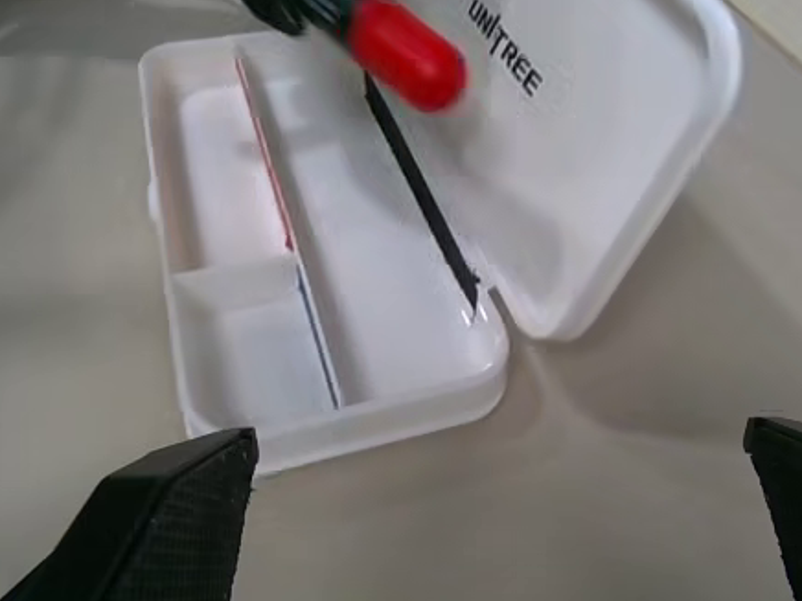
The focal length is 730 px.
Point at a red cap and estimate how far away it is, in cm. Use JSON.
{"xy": [394, 43], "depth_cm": 16.9}
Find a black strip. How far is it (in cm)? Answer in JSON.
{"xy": [381, 114], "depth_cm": 27.4}
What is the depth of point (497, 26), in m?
0.193
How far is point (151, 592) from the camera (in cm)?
6.6
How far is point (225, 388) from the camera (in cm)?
21.3
